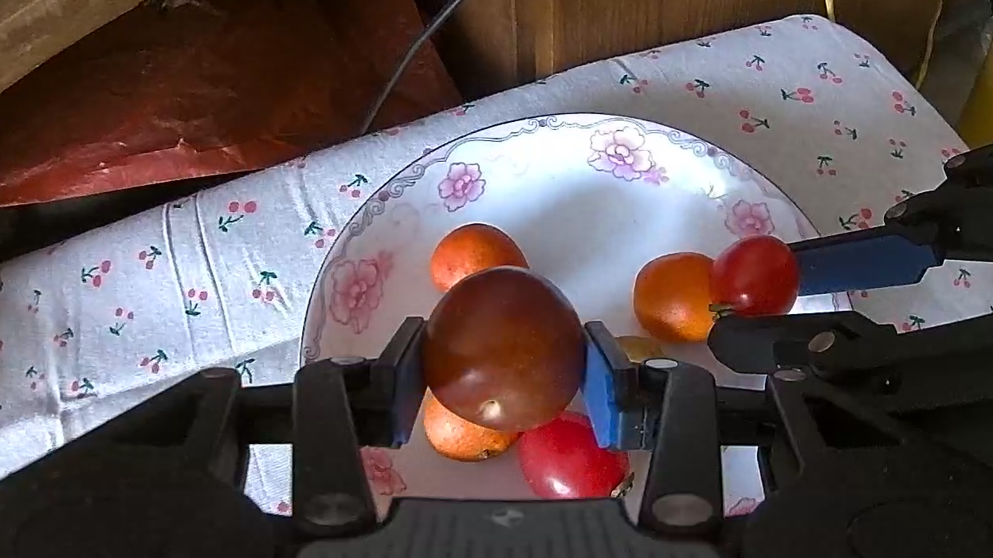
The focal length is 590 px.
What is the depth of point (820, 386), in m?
0.088
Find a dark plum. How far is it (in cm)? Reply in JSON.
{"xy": [502, 347], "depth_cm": 13.3}
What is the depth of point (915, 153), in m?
0.253
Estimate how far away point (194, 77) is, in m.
0.253
